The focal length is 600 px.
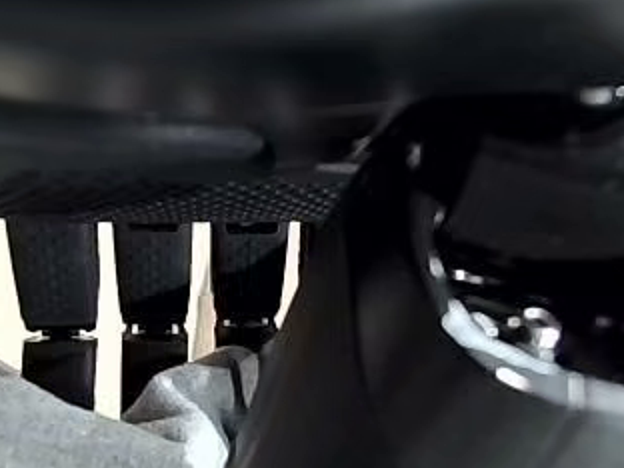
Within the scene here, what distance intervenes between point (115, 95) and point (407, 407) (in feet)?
0.146

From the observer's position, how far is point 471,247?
0.071 meters

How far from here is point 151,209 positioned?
9.0 centimetres

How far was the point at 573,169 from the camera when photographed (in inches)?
2.67

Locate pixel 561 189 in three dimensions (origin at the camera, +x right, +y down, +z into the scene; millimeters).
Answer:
(26, -4, 69)

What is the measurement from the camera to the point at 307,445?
0.076 meters

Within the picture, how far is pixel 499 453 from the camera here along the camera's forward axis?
63 millimetres

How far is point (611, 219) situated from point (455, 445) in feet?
0.097

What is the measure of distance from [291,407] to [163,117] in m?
0.040

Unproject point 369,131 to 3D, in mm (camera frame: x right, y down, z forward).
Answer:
(6, -11, 67)

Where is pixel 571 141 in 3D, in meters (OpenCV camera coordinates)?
(0.026, -0.009, 0.067)

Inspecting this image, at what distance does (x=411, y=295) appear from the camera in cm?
6.5

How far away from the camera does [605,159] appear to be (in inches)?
2.68

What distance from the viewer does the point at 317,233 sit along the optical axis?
86 millimetres

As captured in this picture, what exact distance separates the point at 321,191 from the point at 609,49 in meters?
0.036

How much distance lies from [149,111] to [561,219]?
1.80 inches

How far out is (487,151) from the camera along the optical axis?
0.216 ft

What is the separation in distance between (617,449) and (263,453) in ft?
0.139
